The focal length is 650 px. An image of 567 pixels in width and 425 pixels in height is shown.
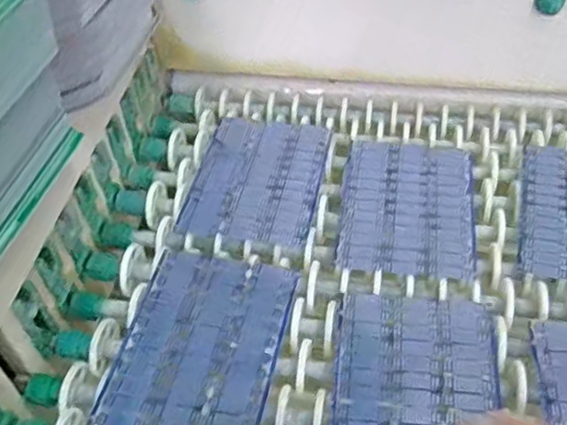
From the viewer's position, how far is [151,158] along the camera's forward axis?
2.050 feet

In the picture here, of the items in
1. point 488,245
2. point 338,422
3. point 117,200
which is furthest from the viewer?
point 117,200

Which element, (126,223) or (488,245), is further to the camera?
(126,223)

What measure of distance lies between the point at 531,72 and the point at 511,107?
0.04 meters

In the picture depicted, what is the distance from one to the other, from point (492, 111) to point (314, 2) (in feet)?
0.65

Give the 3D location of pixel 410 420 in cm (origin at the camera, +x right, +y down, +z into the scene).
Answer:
(8.0, 13.1, 40.6)

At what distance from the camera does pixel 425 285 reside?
47.8 cm

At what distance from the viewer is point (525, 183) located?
1.759ft

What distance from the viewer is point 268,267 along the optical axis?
496mm

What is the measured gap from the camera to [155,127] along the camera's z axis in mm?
644

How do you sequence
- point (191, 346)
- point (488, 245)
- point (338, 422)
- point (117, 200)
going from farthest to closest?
point (117, 200)
point (488, 245)
point (191, 346)
point (338, 422)

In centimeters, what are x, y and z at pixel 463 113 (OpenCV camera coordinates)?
(17.3, -9.5, 61.6)

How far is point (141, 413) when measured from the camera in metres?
0.42

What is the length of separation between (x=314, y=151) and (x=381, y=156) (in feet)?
0.20

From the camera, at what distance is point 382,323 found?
45.5 cm

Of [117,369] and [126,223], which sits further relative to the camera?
[126,223]

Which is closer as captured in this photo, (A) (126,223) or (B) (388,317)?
(B) (388,317)

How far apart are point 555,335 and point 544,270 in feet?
0.21

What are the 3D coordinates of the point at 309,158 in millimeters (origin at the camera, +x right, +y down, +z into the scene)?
(23, -47, 569)

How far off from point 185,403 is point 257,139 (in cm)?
25.7

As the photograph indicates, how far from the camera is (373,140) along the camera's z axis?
0.59 m

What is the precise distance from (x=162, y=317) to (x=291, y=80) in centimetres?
29.3

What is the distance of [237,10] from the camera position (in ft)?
1.98
